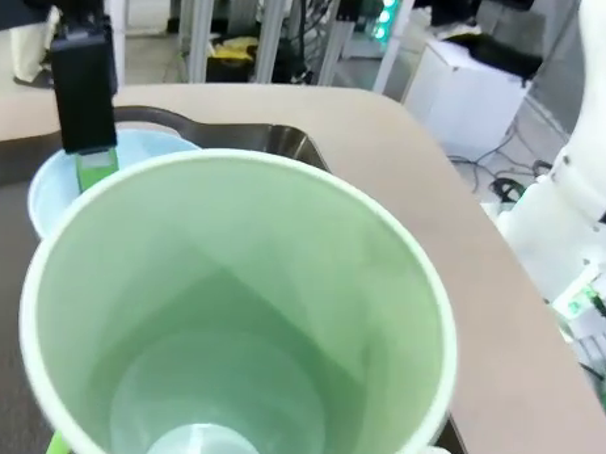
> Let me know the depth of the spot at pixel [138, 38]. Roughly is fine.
2.29 m.
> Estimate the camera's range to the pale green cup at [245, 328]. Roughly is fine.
0.16 m.
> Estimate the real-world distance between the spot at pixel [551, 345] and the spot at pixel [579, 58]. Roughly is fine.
3.15 m.
